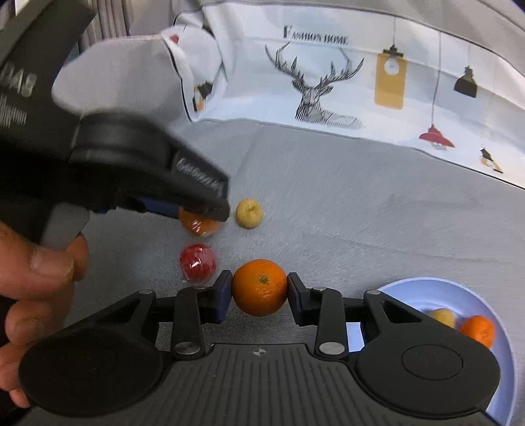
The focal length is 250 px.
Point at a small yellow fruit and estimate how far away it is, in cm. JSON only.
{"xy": [248, 213], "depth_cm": 22.8}
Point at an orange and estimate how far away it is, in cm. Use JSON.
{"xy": [259, 284], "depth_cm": 13.2}
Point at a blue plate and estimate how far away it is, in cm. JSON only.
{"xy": [425, 295], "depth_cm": 16.6}
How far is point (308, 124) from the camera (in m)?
0.386
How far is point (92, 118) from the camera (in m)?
0.064
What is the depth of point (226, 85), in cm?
45.6
